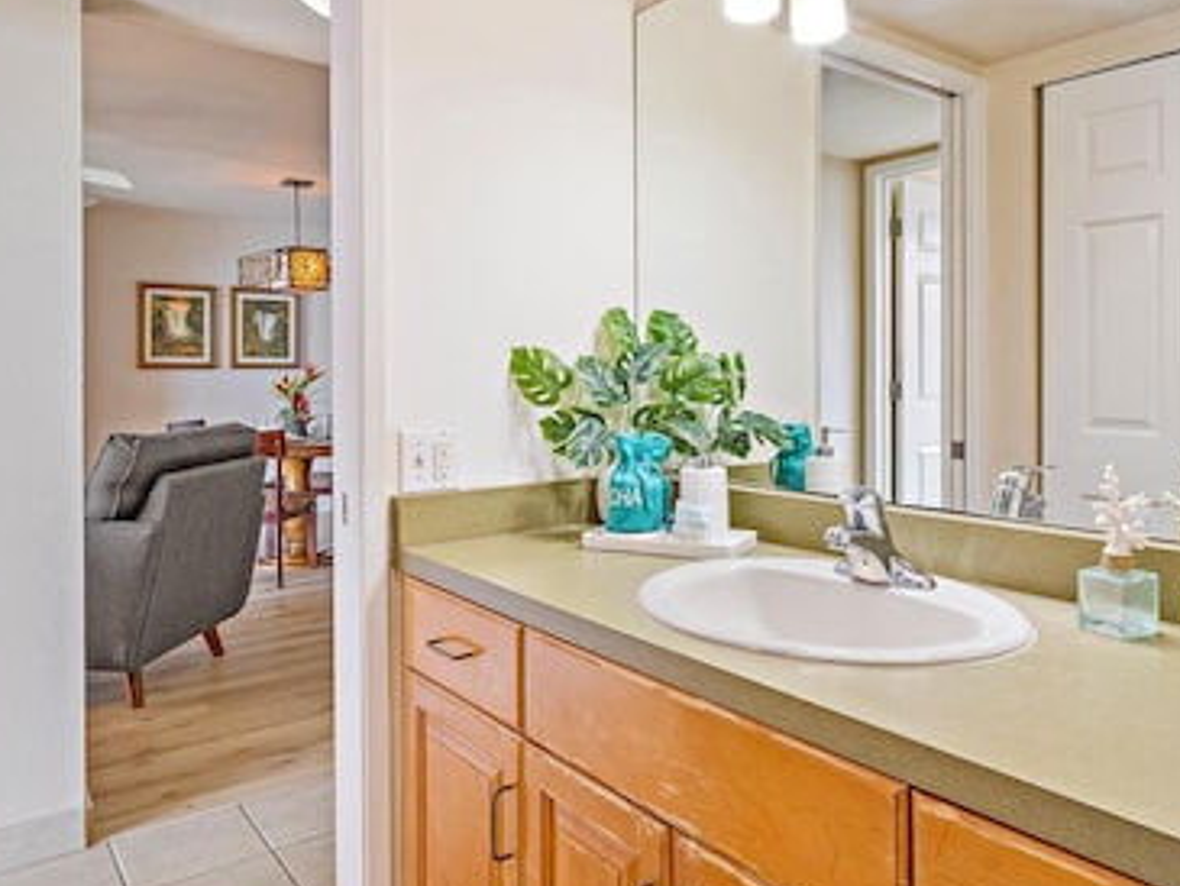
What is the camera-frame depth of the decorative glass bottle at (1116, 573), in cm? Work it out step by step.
Edges: (1114, 467), (1114, 638)
Actual size across the line of sight ~ 21.2 cm
Size in pixels = 638 - 467 = 171 px
Focal length ~ 890 px
Depth = focal length * actual size / size in pixels = 890 * 21.2 / 171 = 110.3 cm
